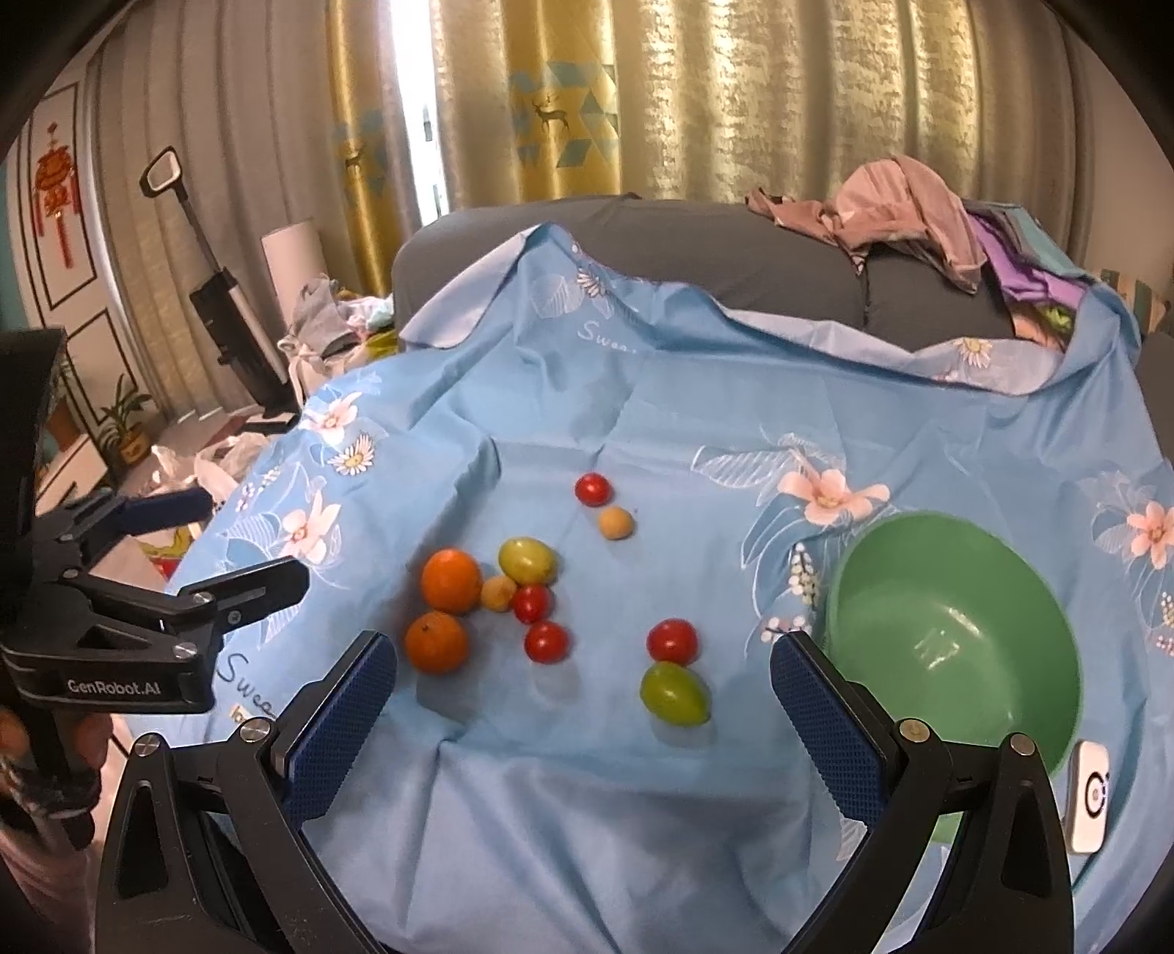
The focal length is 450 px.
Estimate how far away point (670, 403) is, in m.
0.486
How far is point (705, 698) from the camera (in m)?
0.232
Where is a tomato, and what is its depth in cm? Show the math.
Location: (671, 638)
Edge pixels: (647, 636), (699, 645)
Span in the image = √((699 - 647)² + (645 - 636)²) = 53 px
Actual span ≈ 3.2 cm
Depth = focal length × actual span / span in the image = 450 × 3.2 / 53 = 27.2 cm
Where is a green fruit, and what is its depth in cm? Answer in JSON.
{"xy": [675, 694], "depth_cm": 23.3}
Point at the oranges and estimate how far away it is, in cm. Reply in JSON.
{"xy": [450, 580], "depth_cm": 29.6}
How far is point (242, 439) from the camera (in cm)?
64.6
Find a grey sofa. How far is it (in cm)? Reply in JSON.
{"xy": [660, 241], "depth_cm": 55.6}
